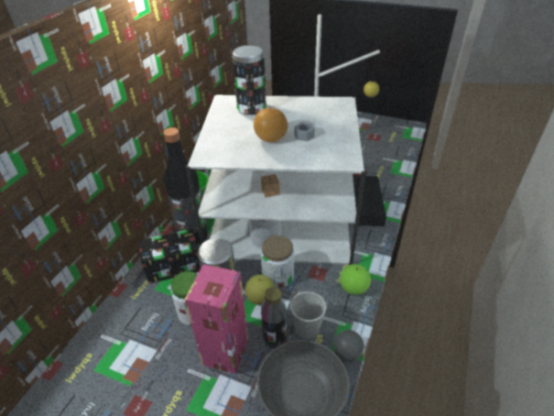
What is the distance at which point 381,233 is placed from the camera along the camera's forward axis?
1.073 m

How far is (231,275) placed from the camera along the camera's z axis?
712mm

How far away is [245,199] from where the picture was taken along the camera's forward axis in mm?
970

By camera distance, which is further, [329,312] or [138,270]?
[138,270]

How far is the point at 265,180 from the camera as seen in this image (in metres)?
0.962

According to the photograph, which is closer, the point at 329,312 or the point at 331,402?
the point at 331,402

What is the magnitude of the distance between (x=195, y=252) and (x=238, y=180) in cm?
20.3

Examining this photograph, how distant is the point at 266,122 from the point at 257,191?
190 mm

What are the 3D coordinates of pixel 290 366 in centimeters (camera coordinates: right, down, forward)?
(2.6, 29.6, 79.9)

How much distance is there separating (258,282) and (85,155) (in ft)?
1.540

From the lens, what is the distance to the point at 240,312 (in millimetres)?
761

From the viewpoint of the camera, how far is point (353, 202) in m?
0.953

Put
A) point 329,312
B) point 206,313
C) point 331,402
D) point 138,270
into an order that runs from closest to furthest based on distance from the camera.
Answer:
point 206,313 → point 331,402 → point 329,312 → point 138,270

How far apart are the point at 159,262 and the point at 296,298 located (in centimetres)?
31.4

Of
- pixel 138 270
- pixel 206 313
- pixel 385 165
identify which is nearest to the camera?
pixel 206 313

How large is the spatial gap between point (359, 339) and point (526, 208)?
855 mm

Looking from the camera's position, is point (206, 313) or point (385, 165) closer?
point (206, 313)

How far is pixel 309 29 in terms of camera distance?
1415 millimetres

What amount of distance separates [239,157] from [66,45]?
1.289 ft

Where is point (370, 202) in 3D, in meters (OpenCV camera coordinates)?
(0.241, -0.013, 1.107)

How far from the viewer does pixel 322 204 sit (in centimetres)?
95.0

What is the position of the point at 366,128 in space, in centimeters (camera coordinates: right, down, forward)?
(30.3, -26.7, 144.7)

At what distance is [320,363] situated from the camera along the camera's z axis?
0.793m
